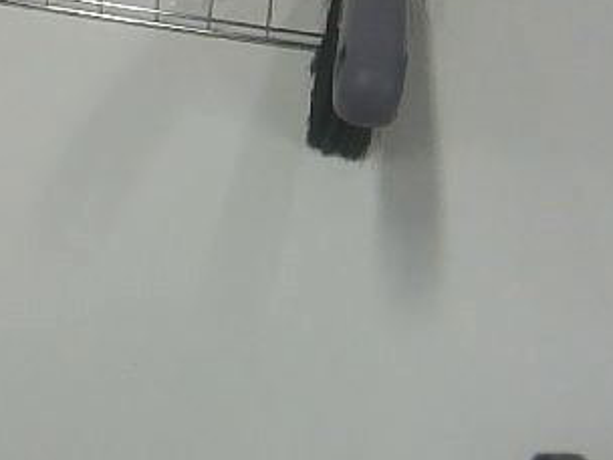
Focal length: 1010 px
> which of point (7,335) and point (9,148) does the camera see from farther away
Point (9,148).
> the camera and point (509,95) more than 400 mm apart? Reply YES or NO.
YES.
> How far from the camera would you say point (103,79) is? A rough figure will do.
595 mm.
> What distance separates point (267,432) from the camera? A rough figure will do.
426 mm.
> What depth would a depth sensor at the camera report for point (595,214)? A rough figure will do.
558 mm.
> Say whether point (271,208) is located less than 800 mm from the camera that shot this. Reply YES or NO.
YES.
